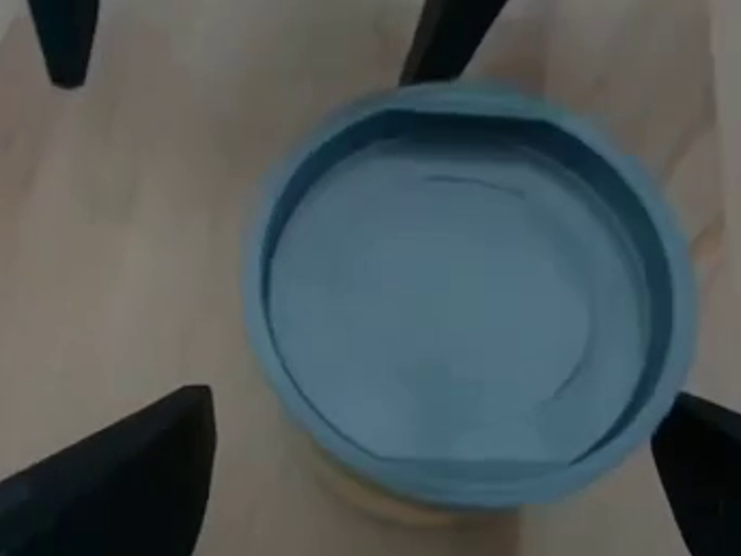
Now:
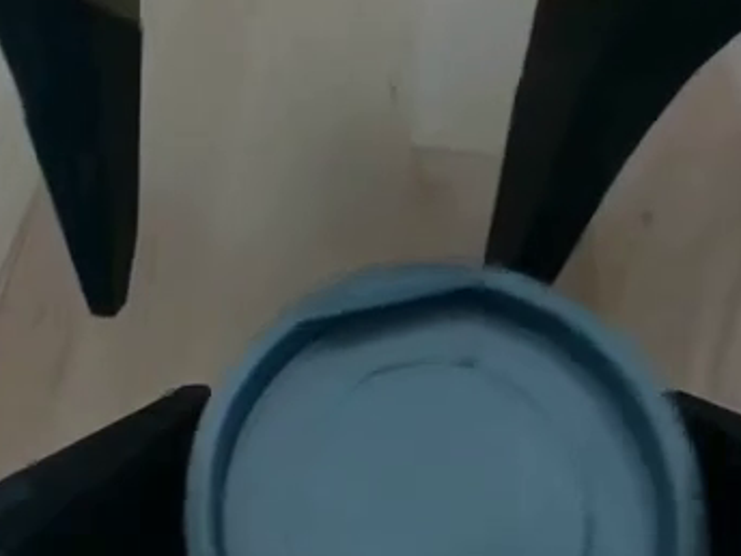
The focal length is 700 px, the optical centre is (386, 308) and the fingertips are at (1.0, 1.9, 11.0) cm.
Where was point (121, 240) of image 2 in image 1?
[84, 15]
